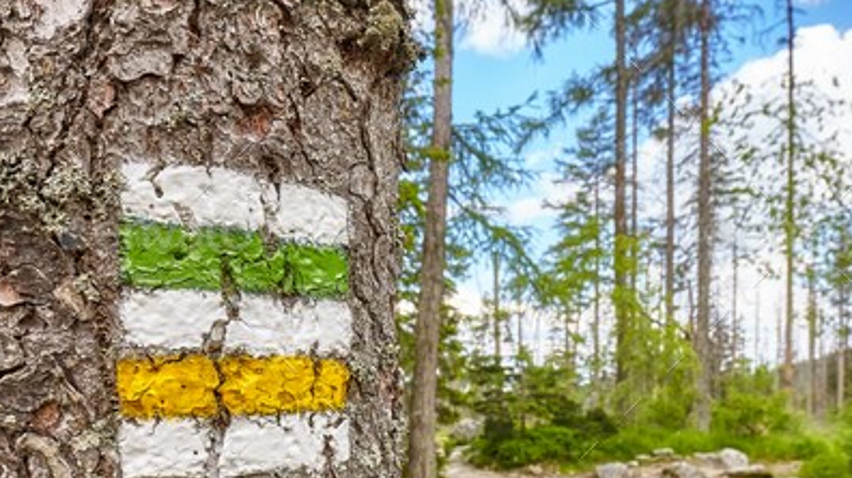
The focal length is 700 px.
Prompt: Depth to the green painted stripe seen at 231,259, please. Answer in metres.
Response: 0.450

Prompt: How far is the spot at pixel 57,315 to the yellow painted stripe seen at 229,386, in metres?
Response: 0.112

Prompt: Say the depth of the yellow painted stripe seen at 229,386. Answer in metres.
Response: 0.451

